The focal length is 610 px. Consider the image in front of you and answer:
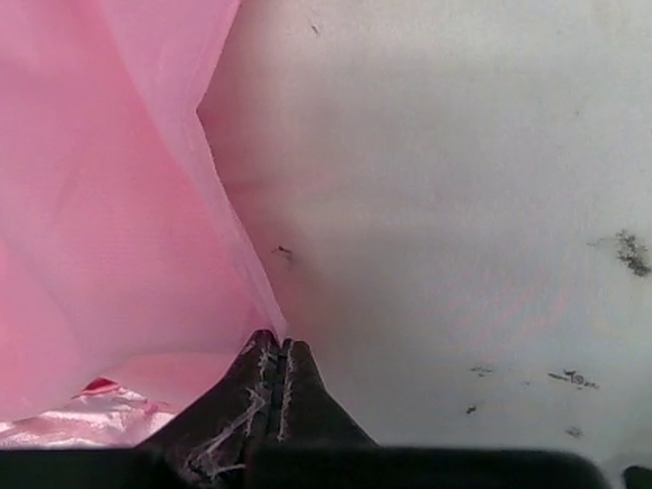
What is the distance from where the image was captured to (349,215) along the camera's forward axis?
167mm

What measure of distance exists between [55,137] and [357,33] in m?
0.088

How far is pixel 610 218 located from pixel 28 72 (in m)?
0.160

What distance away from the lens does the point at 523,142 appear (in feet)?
0.518

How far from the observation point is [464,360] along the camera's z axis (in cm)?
17.7

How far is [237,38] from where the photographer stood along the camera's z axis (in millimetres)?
153

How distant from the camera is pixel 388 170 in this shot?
0.161 meters

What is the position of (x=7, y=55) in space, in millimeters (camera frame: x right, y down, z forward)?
(-85, -50, 162)

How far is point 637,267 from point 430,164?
6.3 centimetres

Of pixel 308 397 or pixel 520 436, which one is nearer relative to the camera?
pixel 308 397

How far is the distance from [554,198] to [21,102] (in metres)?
0.147

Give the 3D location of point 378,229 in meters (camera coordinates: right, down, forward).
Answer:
(0.014, -0.004, 0.167)

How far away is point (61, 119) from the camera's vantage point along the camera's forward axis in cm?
16.9

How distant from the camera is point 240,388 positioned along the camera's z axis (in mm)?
104

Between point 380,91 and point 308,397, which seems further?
point 380,91

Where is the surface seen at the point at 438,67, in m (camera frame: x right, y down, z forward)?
(0.027, -0.043, 0.152)

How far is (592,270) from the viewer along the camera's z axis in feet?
0.549

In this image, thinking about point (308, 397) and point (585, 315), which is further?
point (585, 315)

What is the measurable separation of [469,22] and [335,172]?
1.90 inches

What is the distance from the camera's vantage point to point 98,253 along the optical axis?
17.8 cm
